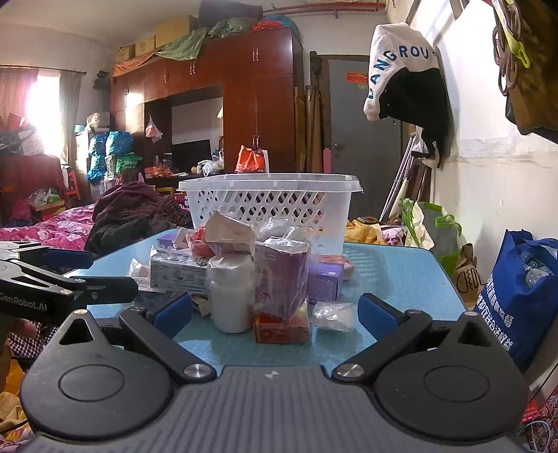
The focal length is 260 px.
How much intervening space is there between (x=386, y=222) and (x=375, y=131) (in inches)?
46.27

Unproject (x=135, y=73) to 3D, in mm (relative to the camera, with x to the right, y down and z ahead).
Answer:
(-1910, -2177, 2654)

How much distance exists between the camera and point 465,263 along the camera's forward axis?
2.729ft

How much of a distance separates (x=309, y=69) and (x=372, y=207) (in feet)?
5.759

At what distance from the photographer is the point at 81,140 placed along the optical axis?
273.5 cm

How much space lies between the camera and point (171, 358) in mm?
60

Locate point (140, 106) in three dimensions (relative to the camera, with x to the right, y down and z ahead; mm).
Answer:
(-1776, -1665, 2774)

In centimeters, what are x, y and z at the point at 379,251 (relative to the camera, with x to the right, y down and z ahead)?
(18.5, 3.3, 43.9)

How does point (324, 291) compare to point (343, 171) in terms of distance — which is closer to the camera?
point (324, 291)

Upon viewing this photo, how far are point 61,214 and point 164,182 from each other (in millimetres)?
1445

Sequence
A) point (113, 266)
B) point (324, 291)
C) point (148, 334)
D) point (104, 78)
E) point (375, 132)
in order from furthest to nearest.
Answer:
point (104, 78), point (375, 132), point (113, 266), point (324, 291), point (148, 334)

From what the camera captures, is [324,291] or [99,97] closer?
[324,291]

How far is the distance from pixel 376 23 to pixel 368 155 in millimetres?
1745

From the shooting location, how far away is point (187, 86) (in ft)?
8.328

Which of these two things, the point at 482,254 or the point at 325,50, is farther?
the point at 325,50

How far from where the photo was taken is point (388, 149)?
8.097 ft

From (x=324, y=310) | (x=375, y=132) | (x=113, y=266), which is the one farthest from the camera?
(x=375, y=132)

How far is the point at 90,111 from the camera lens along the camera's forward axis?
285.8 centimetres

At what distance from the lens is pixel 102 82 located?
2.864m

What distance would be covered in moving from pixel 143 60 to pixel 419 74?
10.797ft

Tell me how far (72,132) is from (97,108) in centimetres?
58.6

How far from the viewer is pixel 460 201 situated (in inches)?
39.35

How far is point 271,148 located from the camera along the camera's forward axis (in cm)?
249.6
